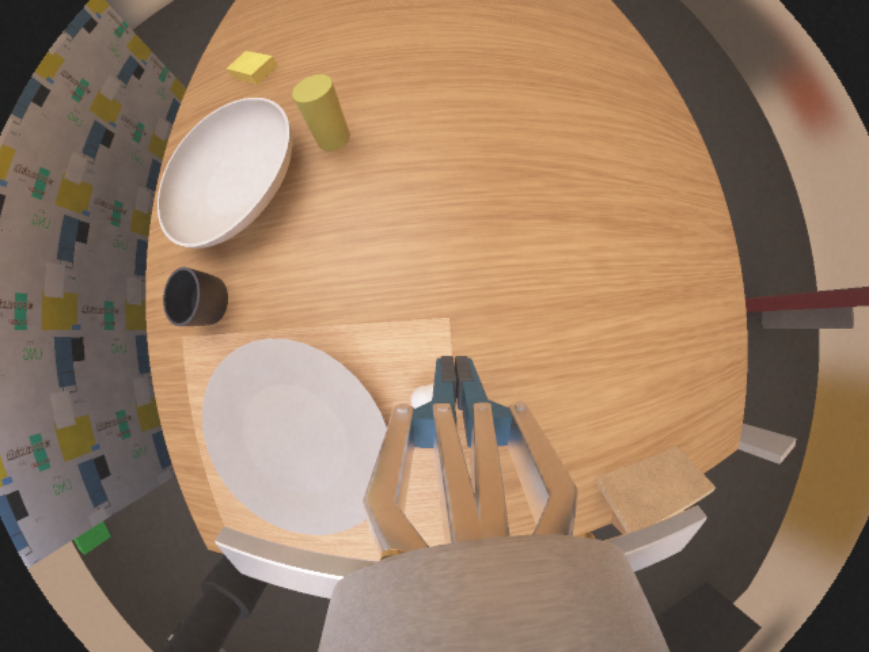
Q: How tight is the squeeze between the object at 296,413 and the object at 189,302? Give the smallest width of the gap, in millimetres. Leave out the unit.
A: 42
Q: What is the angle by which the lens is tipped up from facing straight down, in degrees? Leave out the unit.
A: 3
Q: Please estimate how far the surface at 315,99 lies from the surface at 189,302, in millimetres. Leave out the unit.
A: 236
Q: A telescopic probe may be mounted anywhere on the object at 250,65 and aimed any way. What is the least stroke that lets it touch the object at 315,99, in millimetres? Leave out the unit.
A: 163
